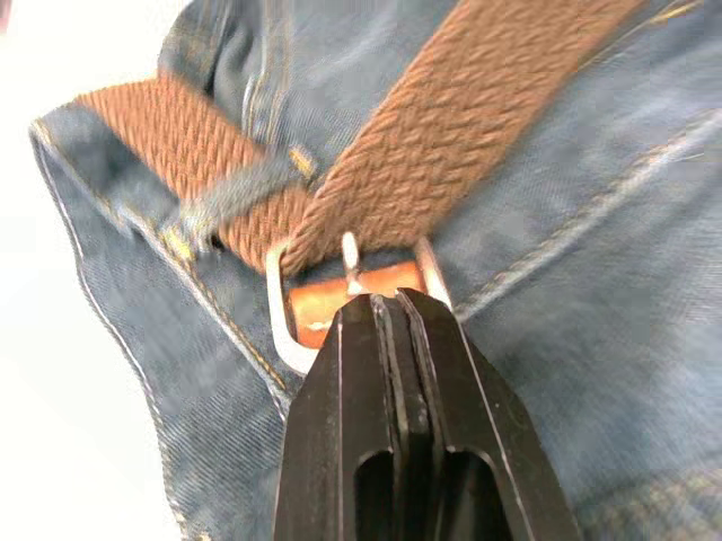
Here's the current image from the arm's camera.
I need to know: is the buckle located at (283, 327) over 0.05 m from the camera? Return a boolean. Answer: true
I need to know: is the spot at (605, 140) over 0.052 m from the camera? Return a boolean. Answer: true
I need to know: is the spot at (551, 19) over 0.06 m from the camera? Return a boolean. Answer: true
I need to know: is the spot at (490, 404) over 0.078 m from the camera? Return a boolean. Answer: false
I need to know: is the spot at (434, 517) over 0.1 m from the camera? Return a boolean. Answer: false
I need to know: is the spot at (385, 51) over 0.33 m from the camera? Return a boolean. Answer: false
